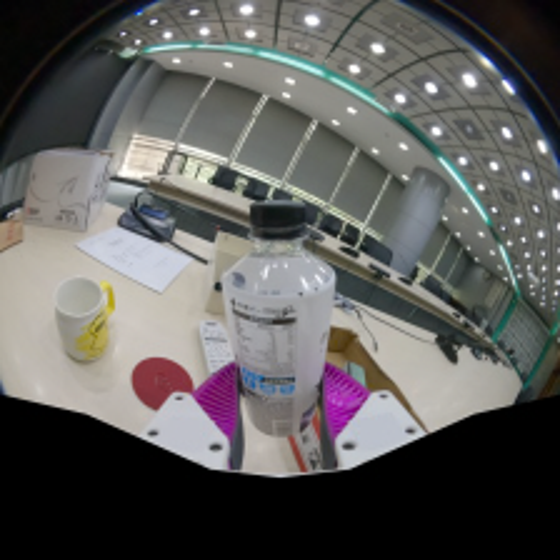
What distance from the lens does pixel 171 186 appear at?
1.501m

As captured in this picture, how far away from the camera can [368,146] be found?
419.7cm

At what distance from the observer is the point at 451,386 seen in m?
0.564

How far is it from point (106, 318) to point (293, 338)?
0.261m

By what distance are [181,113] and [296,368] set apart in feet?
18.093

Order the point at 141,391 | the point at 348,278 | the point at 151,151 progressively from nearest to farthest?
the point at 141,391 → the point at 348,278 → the point at 151,151

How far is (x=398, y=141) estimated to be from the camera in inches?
121.10

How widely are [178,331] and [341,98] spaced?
408.2 cm

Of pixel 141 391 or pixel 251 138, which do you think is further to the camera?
pixel 251 138

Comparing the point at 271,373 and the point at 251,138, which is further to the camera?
the point at 251,138

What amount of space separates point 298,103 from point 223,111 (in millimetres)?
1679

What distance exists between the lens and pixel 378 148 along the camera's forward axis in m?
4.004

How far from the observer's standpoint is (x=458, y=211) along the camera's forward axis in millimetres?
4034

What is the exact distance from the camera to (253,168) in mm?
4597

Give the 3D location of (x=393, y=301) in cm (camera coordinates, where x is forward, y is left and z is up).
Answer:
(220.5, -125.4, -25.0)

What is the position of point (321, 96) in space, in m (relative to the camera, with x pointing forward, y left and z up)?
(2.836, -0.723, 3.312)

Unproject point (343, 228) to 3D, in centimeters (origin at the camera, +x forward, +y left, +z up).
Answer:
(544.8, -162.7, 130.9)

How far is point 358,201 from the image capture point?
216.10 inches

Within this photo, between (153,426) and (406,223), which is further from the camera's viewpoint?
(406,223)

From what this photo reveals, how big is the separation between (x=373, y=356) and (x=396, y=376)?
0.094 meters

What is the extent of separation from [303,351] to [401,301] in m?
2.529

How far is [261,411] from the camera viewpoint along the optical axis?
114mm

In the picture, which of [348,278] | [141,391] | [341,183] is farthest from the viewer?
[341,183]
